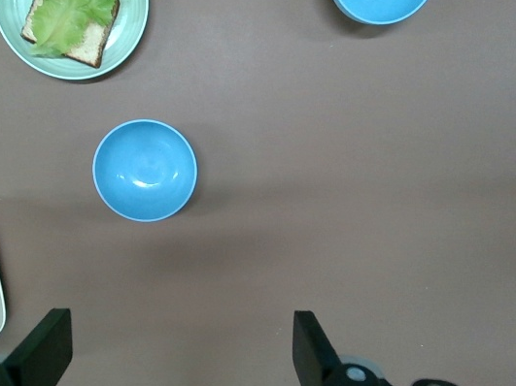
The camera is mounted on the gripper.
distance from fingertips to the blue bowl at (x=143, y=162)?
Answer:
37.6 cm
